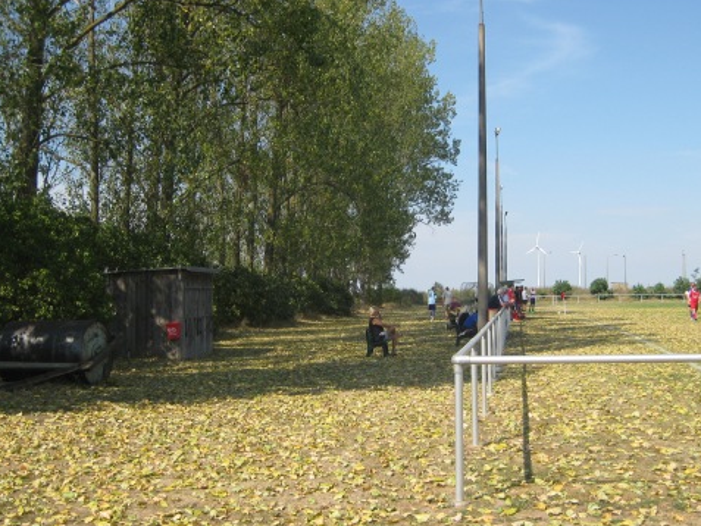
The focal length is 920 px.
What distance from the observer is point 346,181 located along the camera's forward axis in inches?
1590

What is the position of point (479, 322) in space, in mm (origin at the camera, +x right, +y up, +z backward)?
(2532, -1165, -17966)

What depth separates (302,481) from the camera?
8408 mm

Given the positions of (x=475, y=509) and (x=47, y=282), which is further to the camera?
(x=47, y=282)

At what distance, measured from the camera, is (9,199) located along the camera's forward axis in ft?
61.6

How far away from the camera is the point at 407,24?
183 feet

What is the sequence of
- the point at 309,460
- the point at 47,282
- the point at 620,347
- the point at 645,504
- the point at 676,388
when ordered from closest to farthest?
the point at 645,504 → the point at 309,460 → the point at 676,388 → the point at 47,282 → the point at 620,347

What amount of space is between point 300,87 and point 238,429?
15768mm

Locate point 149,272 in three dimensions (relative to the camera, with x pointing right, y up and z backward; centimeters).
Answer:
(-514, -24, -2350)

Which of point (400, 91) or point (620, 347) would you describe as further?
point (400, 91)

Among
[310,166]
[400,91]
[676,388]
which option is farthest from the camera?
[400,91]

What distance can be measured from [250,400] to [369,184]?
1082 inches

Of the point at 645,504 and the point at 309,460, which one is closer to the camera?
the point at 645,504

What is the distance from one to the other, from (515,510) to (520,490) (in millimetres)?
684

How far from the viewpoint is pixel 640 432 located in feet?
33.6

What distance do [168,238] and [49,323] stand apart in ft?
38.1

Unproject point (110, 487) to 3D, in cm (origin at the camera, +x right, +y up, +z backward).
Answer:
(-219, -204, -836)

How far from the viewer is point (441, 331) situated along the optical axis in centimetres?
3550

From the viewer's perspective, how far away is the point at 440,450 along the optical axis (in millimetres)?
9620

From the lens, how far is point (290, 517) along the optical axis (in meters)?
7.07

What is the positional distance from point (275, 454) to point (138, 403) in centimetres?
533

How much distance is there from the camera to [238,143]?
32743 mm

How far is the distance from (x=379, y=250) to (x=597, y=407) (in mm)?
35317
